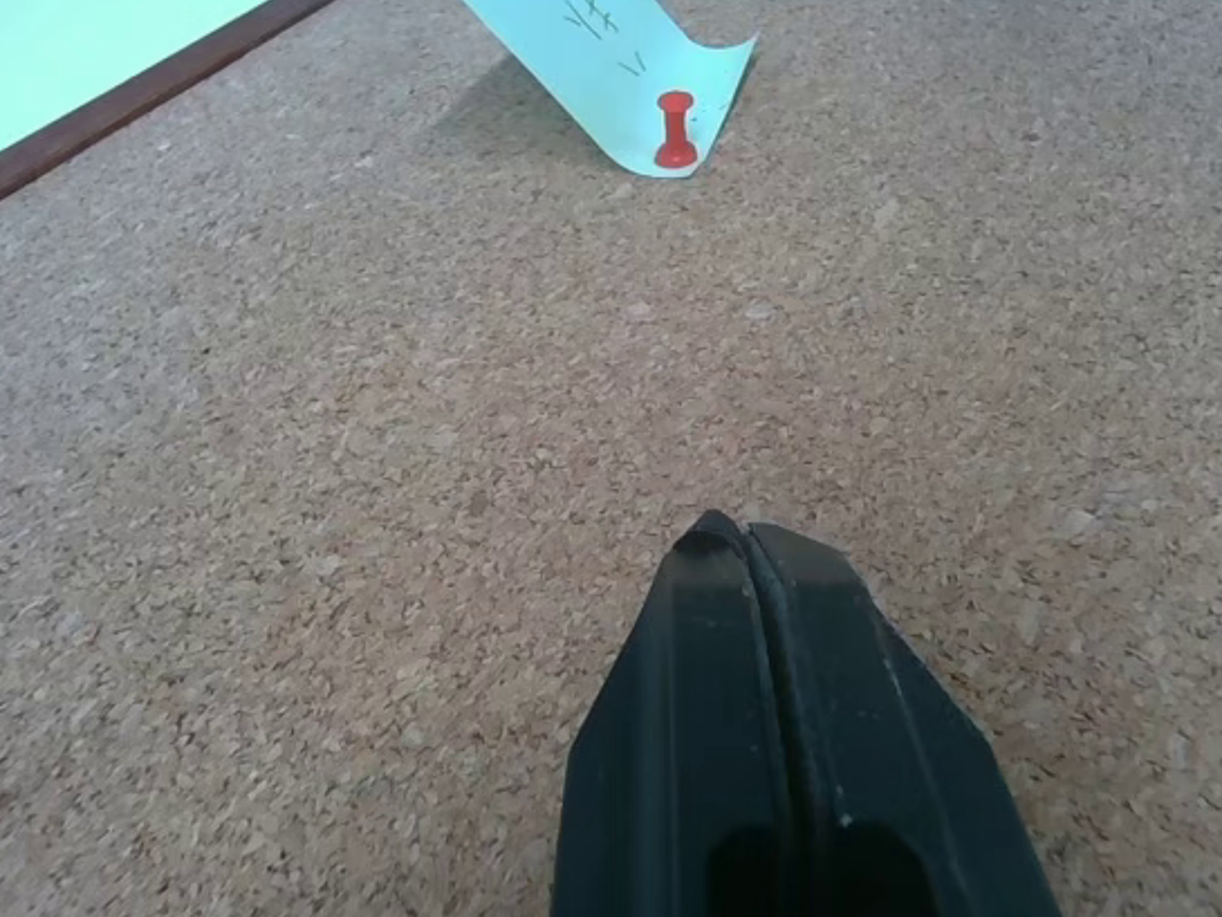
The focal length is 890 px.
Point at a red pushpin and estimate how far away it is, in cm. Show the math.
Position in the image: (671, 131)
Opposite edges: (676, 90), (676, 167)
Size in pixels = 167 − 90 = 77 px
Real size ≈ 1.4 cm
Distance from the camera = focal length × real size ÷ size in pixels = 890 × 1.4 ÷ 77 = 16.2 cm
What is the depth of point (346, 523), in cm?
12.1
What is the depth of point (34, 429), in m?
0.143
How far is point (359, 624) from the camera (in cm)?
11.0
